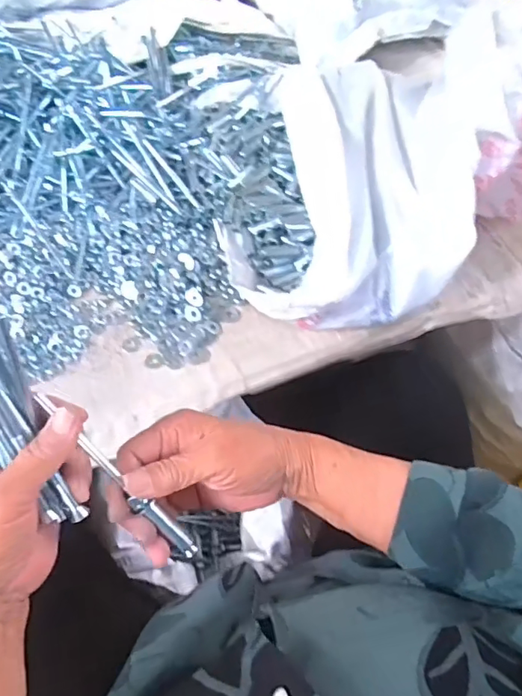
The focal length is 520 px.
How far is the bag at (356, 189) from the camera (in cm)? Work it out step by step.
Edge pixels: (346, 64), (346, 327)
Actual size ≈ 31.7 cm
Size in pixels = 327 - 64 = 263 px
Distance = focal length * actual size / size in pixels = 520 * 31.7 / 263 = 62.7 cm
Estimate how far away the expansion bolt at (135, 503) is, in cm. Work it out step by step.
Edge pixels: (35, 401), (195, 556)
Actual size ≈ 13.9 cm
Size in pixels = sqrt((195 - 35)^2 + (556 - 401)^2) = 223 px
Distance = focal length * actual size / size in pixels = 520 * 13.9 / 223 = 32.4 cm
